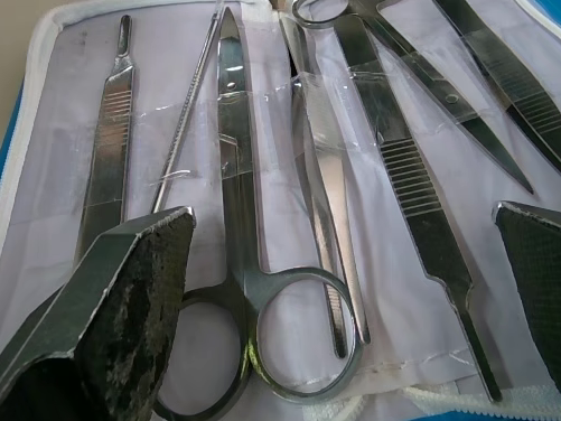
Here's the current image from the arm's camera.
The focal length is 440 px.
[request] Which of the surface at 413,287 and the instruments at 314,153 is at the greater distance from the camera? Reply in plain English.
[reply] For the surface at 413,287 versus the instruments at 314,153, the deeper object is the instruments at 314,153.
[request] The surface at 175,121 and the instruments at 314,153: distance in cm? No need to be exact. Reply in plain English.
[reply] The estimated distance from the instruments at 314,153 to the surface at 175,121 is 4 cm.
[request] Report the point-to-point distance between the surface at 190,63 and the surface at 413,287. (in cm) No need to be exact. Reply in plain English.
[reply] The distance from the surface at 190,63 to the surface at 413,287 is 10 cm.
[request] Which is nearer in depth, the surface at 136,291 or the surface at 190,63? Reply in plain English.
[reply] In the depth comparison of the surface at 136,291 and the surface at 190,63, the closer one is the surface at 136,291.
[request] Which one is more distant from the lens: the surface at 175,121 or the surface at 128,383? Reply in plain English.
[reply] Of the surface at 175,121 and the surface at 128,383, the one sitting further away is the surface at 175,121.
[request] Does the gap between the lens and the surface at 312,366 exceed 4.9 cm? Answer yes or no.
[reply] Yes
